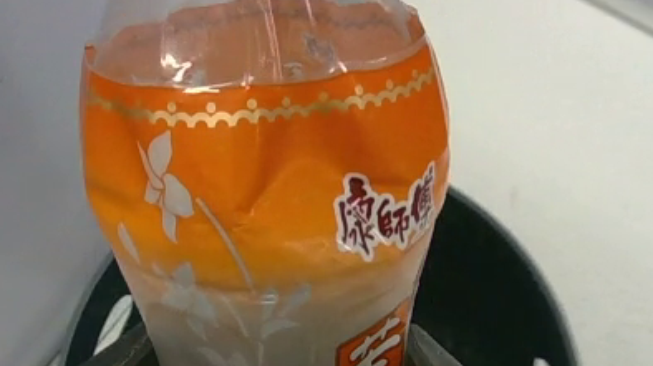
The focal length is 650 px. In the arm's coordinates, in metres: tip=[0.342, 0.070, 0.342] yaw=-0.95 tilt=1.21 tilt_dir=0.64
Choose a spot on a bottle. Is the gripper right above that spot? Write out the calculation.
Bottle: pixel (280, 274)
Going straight down, the gripper lands at: (286, 337)
Gap right in the picture ≈ 0.004 m
Gap up in the picture ≈ -0.003 m
Picture right, in the arm's axes = (cos(yaw), sin(yaw)) = (cos(-0.95), sin(-0.95)) = (0.582, -0.813)
Picture up, in the arm's axes = (-sin(yaw), cos(yaw)) = (0.813, 0.582)
Move = gap right × picture right + gap up × picture up = 0.004 × (0.582, -0.813) + (-0.003) × (0.813, 0.582) = (0.000, -0.005) m
Goal = tip + move = (0.342, 0.070) + (0.000, -0.005) = (0.342, 0.065) m
Distance to move = √(0.000² + (-0.005)²) = 0.005 m
Lined up (within 0.02 m)? 0.005 < 0.02, so yes
